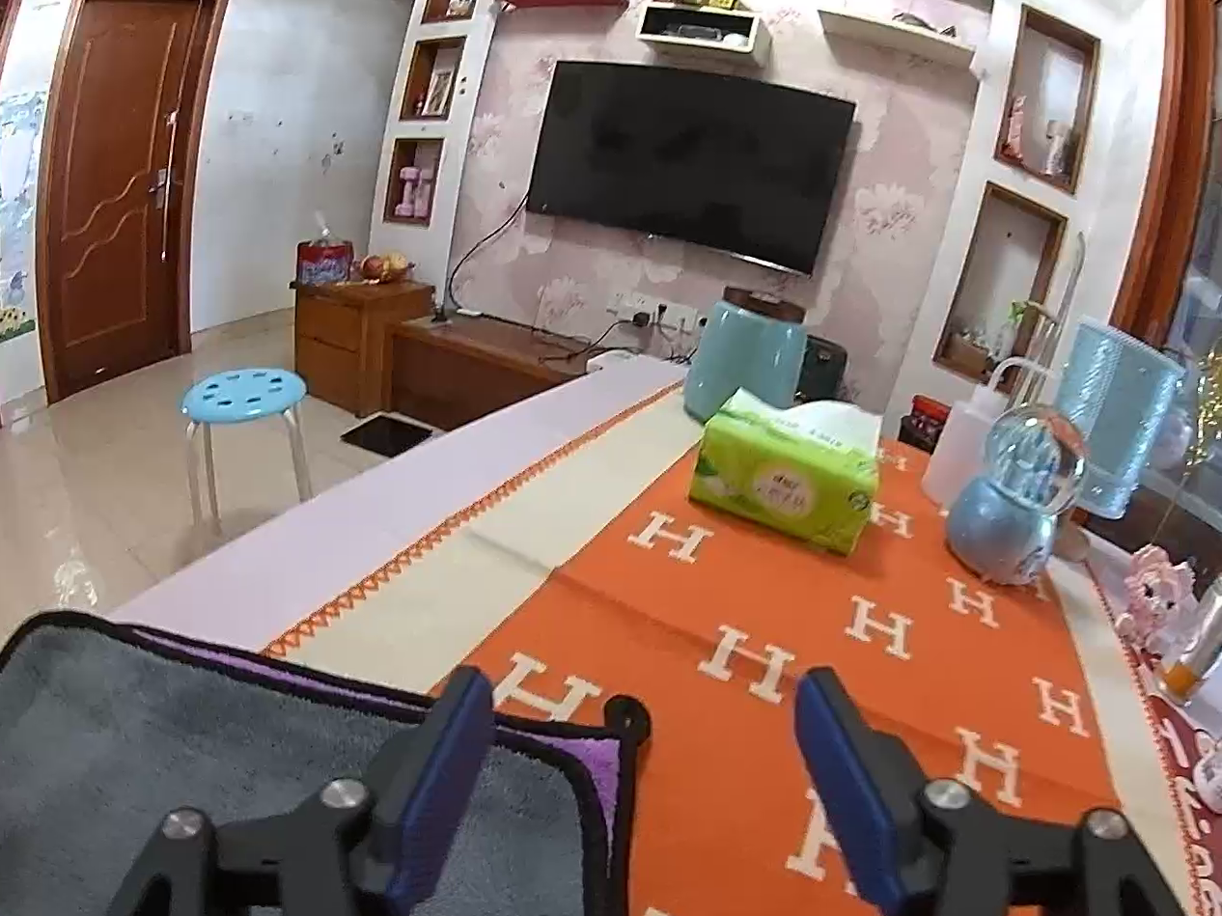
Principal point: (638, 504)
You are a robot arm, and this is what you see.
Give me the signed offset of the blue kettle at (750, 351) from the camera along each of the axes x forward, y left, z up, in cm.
[54.8, -10.3, 16.4]
